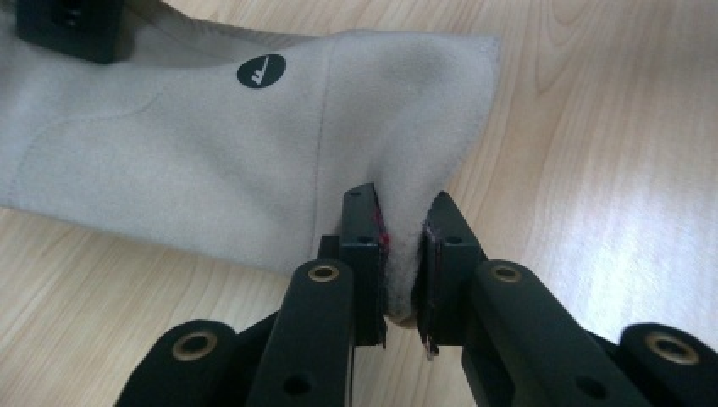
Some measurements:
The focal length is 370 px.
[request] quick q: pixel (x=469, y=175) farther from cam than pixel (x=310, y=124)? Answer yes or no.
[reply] Yes.
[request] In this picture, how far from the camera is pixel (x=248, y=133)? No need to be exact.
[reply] The camera is 13 centimeters from pixel (x=248, y=133).
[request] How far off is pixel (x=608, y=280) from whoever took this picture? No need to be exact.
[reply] Pixel (x=608, y=280) sits about 14 centimeters away.
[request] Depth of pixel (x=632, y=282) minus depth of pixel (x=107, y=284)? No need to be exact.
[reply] Around -5 centimeters, I think.
